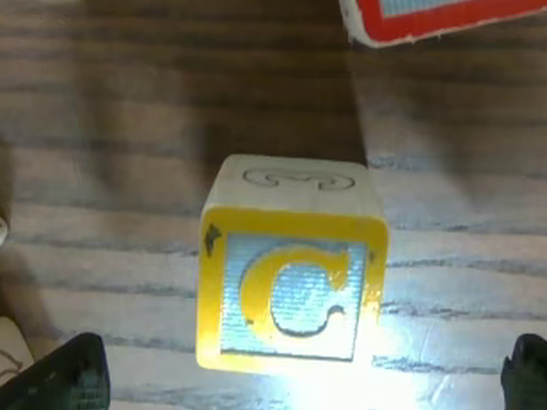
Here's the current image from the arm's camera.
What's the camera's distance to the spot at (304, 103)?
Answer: 114 mm.
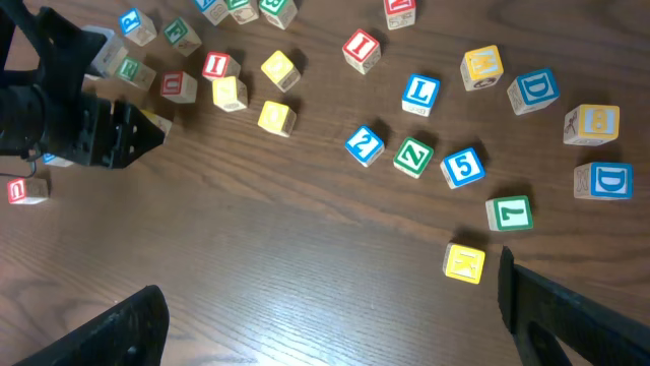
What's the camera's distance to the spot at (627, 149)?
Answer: 309 mm.
